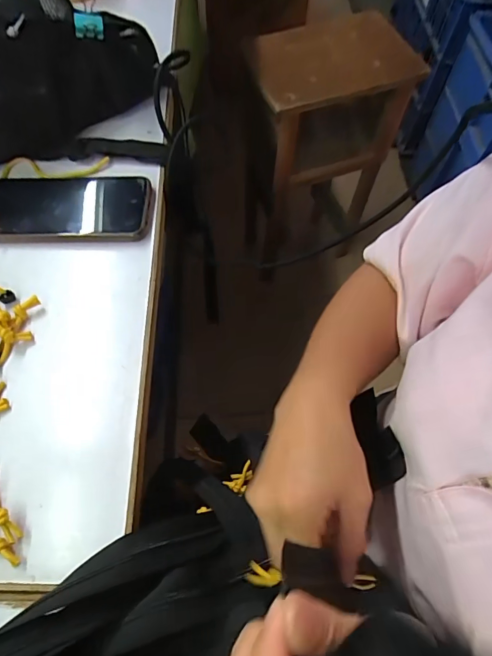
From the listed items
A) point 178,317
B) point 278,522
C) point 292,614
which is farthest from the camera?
point 178,317

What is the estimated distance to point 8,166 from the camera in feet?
1.425

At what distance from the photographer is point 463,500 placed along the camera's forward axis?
208 mm

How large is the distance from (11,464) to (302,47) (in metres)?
1.000

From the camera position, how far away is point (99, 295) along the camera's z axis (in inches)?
14.24

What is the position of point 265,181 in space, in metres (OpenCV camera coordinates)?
(0.057, -0.482, 1.500)

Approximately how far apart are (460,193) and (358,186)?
0.961 meters

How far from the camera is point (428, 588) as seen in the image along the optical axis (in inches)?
8.55

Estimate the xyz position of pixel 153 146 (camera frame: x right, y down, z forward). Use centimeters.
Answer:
(-10.0, -18.2, 45.2)

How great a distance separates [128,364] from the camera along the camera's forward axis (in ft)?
1.039

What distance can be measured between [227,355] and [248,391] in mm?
150

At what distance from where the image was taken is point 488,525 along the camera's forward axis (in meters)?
0.197

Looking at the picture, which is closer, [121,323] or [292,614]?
[292,614]

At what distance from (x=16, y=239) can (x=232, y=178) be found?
1.134 meters

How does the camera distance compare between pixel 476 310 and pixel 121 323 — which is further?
pixel 121 323

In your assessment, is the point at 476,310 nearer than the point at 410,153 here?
Yes

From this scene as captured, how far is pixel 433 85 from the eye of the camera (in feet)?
4.755

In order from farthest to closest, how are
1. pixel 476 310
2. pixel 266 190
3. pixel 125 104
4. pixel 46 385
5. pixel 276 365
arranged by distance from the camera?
pixel 266 190, pixel 276 365, pixel 125 104, pixel 46 385, pixel 476 310

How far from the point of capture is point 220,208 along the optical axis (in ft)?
4.870

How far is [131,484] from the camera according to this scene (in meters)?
0.267

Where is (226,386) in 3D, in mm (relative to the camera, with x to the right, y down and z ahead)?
(-68, 202, 1280)

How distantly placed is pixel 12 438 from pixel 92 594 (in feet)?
0.458

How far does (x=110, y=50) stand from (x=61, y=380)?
1.094 feet
